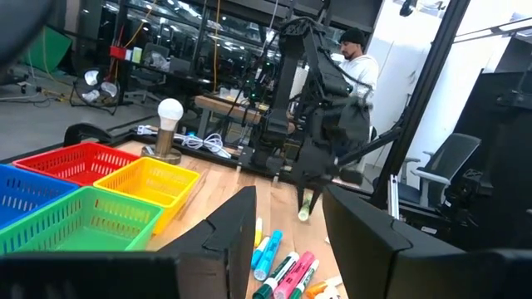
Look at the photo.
left or right: gripper position relative to the blue marker seen at [261, 272] in the image? Answer: right
Are the parallel jaws to the right of the blue-capped marker seen at [259, 252]? Write 1 for yes and 0 for no. Answer: 1
camera frame: the location of the blue marker seen at [261, 272] relative to the pink marker seen at [285, 286], as left/right, up/down, forward/back distances? Answer: 3.2 centimetres to the left, 1.4 centimetres up and 0.8 centimetres forward
